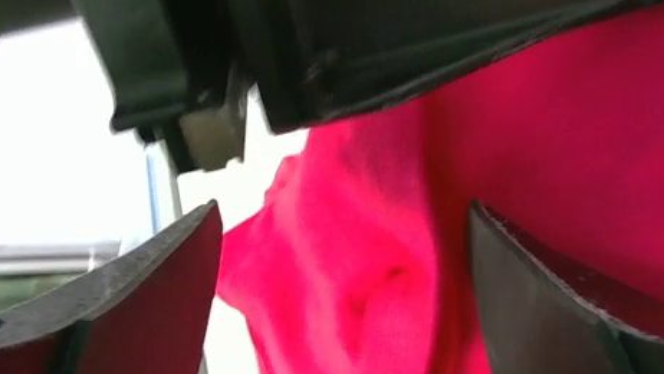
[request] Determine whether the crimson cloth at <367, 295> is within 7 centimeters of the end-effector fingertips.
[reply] yes
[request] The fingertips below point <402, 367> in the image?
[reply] no
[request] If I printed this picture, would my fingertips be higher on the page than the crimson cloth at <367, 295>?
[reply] yes
